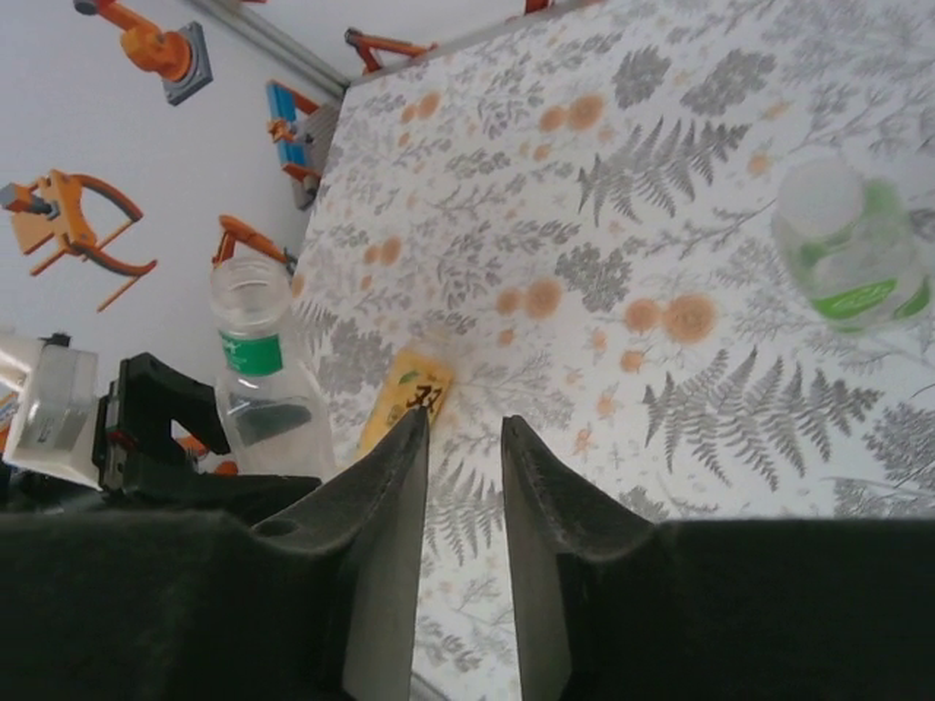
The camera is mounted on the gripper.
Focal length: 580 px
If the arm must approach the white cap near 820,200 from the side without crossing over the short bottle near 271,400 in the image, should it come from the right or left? right
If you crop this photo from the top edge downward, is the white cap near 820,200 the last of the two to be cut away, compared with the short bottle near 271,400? no
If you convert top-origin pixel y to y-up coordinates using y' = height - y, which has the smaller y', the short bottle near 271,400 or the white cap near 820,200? the short bottle
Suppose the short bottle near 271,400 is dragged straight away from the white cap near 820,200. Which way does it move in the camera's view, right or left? left
